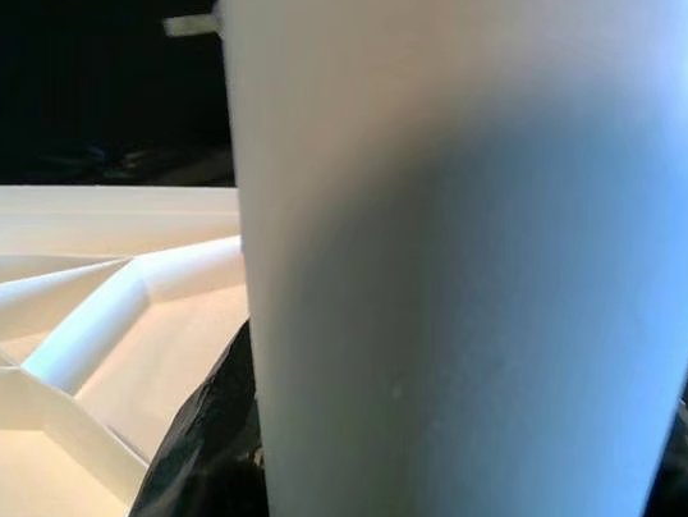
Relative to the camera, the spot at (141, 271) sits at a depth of 321 millimetres.
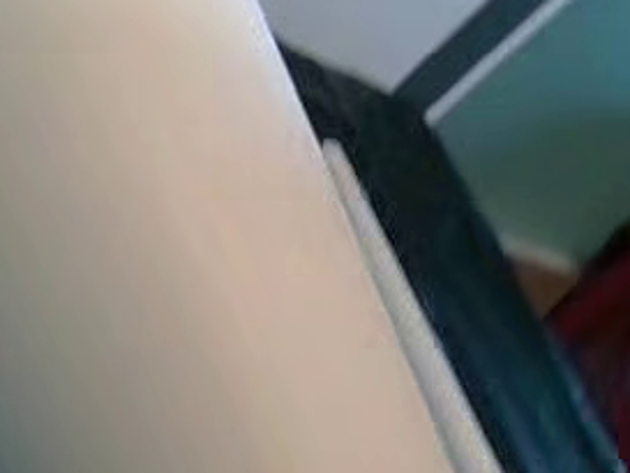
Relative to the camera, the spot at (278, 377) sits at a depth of 60 millimetres.
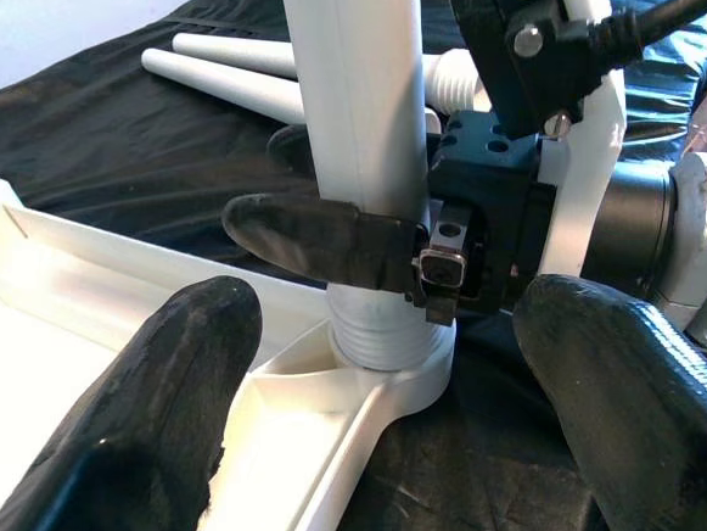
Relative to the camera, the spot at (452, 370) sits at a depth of 215 millimetres.
